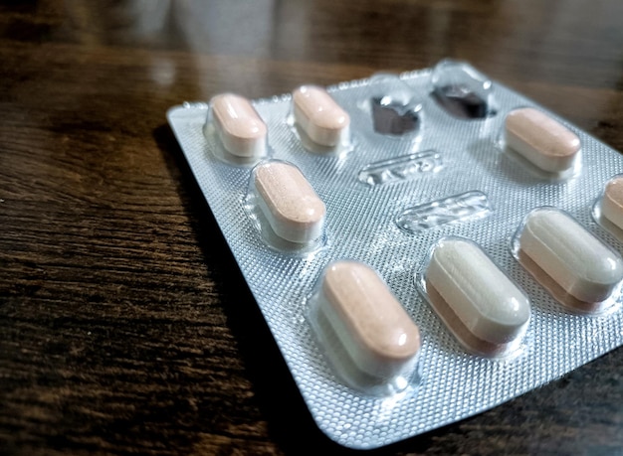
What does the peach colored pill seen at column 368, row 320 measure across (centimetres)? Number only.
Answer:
0.8
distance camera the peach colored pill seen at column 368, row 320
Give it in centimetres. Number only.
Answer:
10.8
